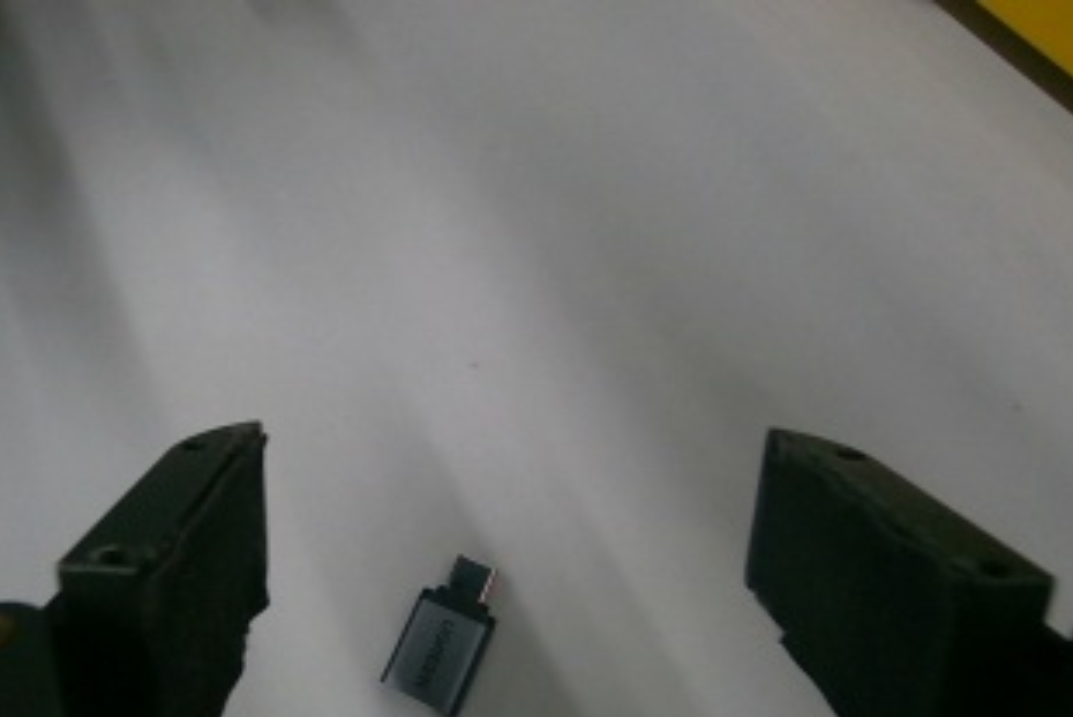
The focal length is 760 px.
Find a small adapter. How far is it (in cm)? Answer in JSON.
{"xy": [448, 628], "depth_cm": 13.2}
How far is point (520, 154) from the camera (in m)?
0.183
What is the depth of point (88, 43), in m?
0.211
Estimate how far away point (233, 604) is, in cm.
8.3
